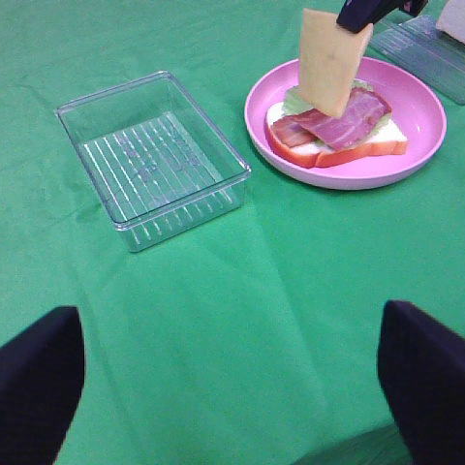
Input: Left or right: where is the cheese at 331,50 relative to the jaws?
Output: It's right for the cheese at 331,50.
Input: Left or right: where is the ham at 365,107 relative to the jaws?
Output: It's right for the ham at 365,107.
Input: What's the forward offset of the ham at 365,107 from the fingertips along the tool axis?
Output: Roughly 41.5 cm ahead of the tips.
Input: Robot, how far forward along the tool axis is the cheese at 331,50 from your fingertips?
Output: Something like 33.5 cm.
